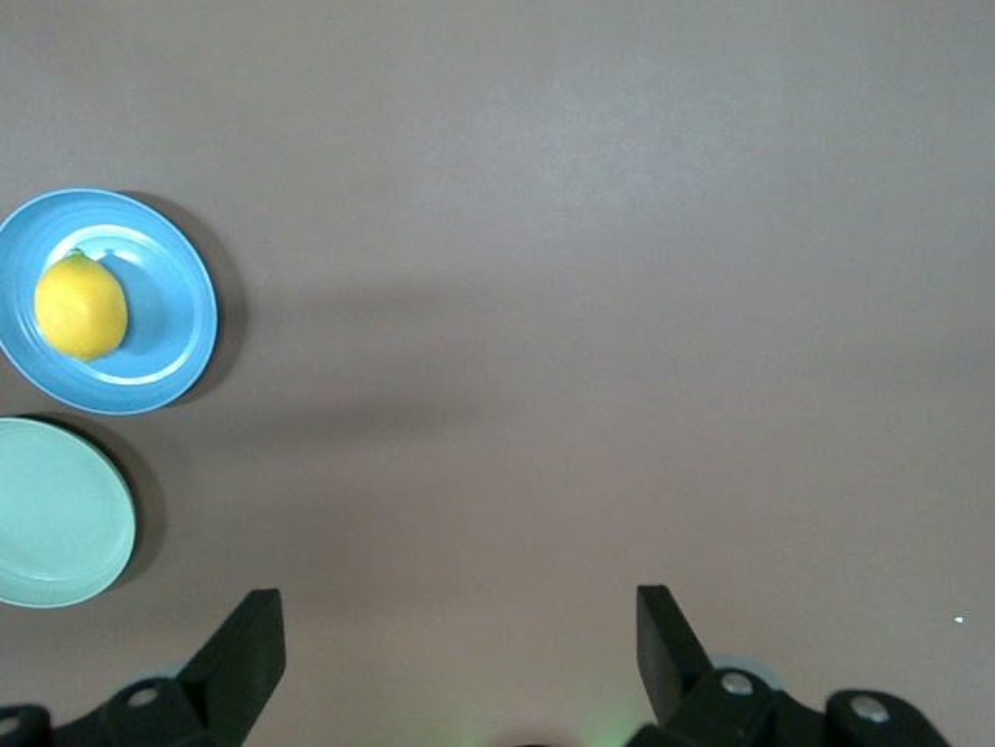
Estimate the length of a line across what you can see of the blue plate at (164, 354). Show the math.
True span ≈ 19.7 cm
Opposite edges: (108, 192), (108, 413)
Span in the image = 413 - 192 = 221 px
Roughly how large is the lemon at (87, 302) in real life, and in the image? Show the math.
True span ≈ 7.2 cm
Opposite edges: (48, 342), (113, 277)
Span in the image = √((113 - 48)² + (342 - 277)²) = 92 px
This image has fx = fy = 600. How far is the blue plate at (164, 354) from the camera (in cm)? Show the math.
Depth = focal length × true span / span in the image = 600 × 19.7 / 221 = 53.5 cm
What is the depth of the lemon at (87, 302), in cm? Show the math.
Depth = focal length × true span / span in the image = 600 × 7.2 / 92 = 47.0 cm
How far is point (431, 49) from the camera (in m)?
0.50
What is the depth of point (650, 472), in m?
0.59
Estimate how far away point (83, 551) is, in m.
0.59
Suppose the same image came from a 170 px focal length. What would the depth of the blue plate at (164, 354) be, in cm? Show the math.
Depth = focal length × true span / span in the image = 170 × 19.7 / 221 = 15.2 cm
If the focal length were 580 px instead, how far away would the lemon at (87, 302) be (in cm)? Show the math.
Depth = focal length × true span / span in the image = 580 × 7.2 / 92 = 45.4 cm
